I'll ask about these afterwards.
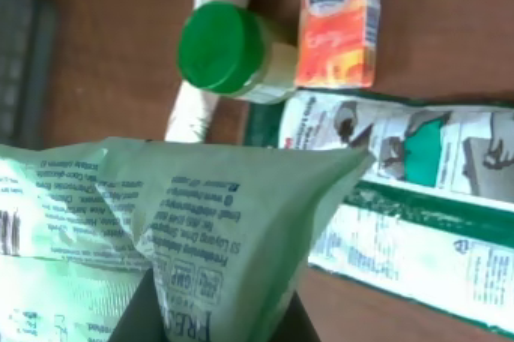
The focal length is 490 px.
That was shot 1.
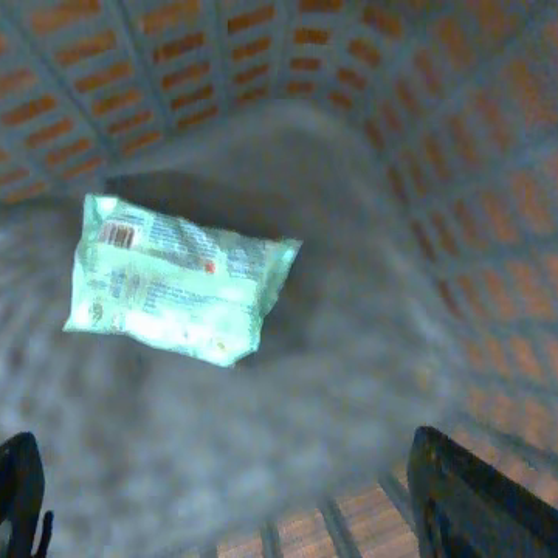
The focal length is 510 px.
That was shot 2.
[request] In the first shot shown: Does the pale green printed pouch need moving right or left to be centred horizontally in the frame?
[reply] right
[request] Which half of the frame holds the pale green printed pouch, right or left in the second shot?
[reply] left
